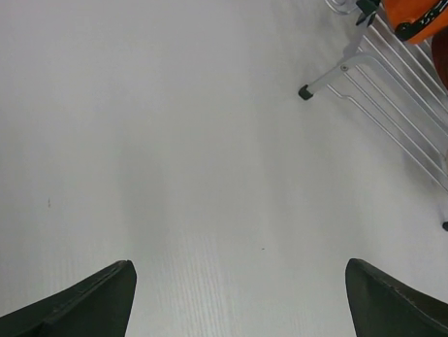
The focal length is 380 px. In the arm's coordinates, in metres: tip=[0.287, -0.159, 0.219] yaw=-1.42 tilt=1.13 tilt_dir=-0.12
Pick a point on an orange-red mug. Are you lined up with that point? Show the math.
Orange-red mug: at (418, 12)
Where the gripper would land if lowered vertically: (126, 282)
Error right in the picture: about 0.302 m
Error up in the picture: about 0.314 m
Picture right, in the arm's axes = (cos(yaw), sin(yaw)) = (cos(-1.42), sin(-1.42)) = (0.150, -0.989)
Picture up, in the arm's axes = (-sin(yaw), cos(yaw)) = (0.989, 0.150)
Move = error right * picture right + error up * picture up = 0.302 * (0.150, -0.989) + 0.314 * (0.989, 0.150) = (0.356, -0.252) m
Target = tip + move = (0.287, -0.159) + (0.356, -0.252) = (0.643, -0.411) m
Distance to move = sqrt(0.356^2 + (-0.252)^2) = 0.436 m
Lined up (within 0.02 m)? 0.436 >= 0.02, so no
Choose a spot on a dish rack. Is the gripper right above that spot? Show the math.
Dish rack: at (388, 74)
Where the gripper would land if lowered vertically: (126, 282)
Error right in the picture: about 0.222 m
Error up in the picture: about 0.203 m
Picture right, in the arm's axes = (cos(yaw), sin(yaw)) = (cos(-1.42), sin(-1.42)) = (0.150, -0.989)
Picture up, in the arm's axes = (-sin(yaw), cos(yaw)) = (0.989, 0.150)
Move = error right * picture right + error up * picture up = 0.222 * (0.150, -0.989) + 0.203 * (0.989, 0.150) = (0.234, -0.189) m
Target = tip + move = (0.287, -0.159) + (0.234, -0.189) = (0.521, -0.348) m
Distance to move = sqrt(0.234^2 + (-0.189)^2) = 0.301 m
Lined up (within 0.02 m)? 0.301 >= 0.02, so no
